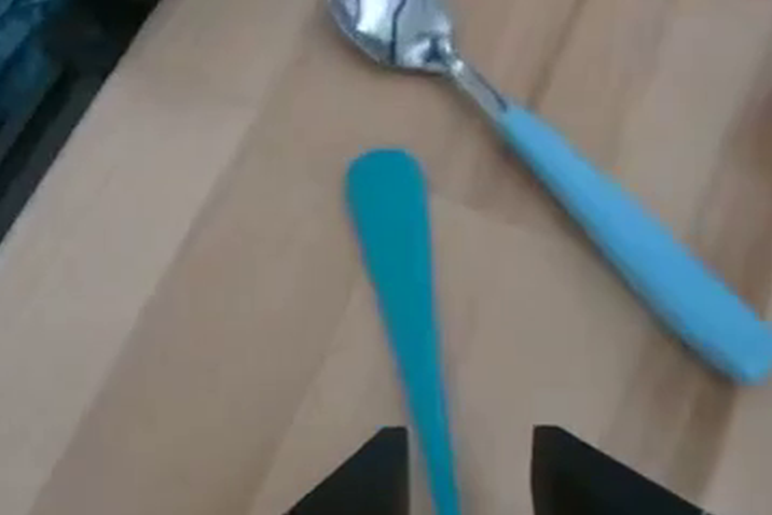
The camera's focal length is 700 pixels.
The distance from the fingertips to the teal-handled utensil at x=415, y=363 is 0.06 m.
